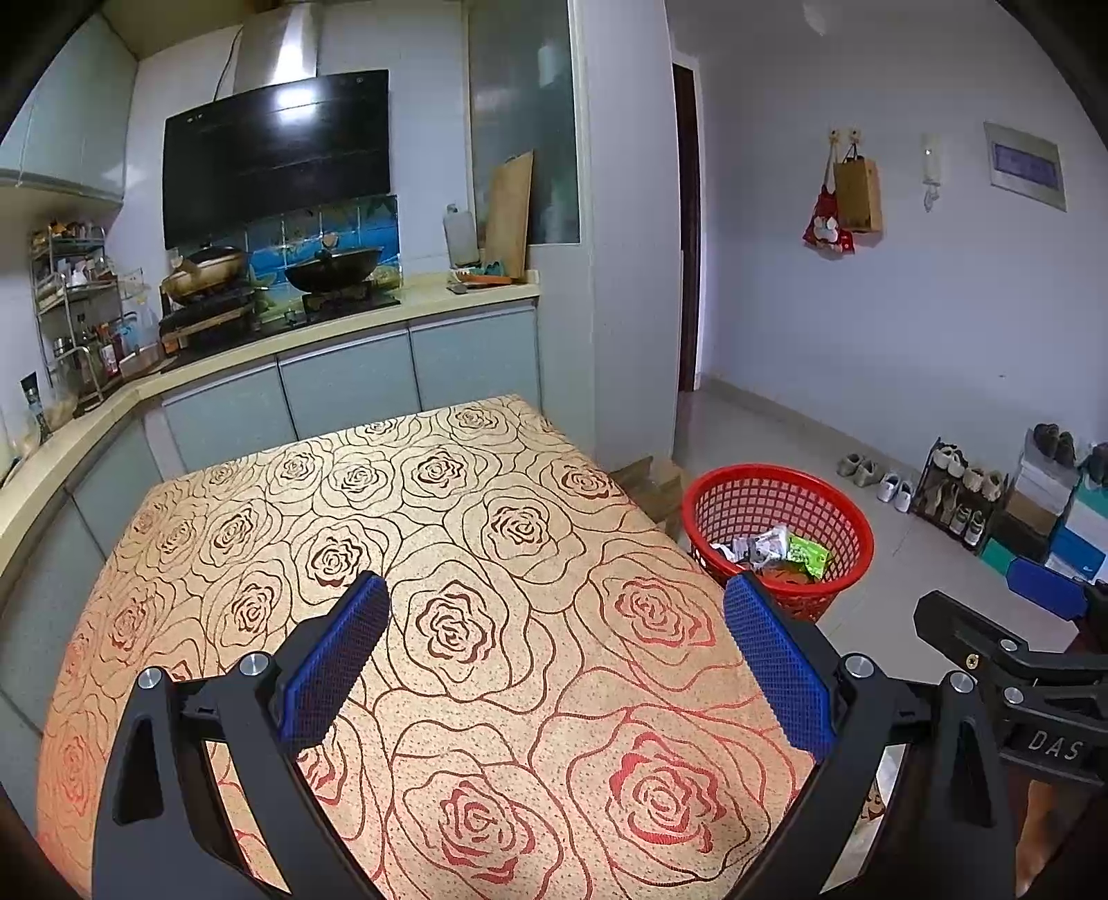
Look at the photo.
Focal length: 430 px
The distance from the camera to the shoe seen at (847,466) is 1553 mm.
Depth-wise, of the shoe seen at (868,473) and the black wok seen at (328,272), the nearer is the black wok.
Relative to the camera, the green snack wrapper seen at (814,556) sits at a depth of 387 mm.
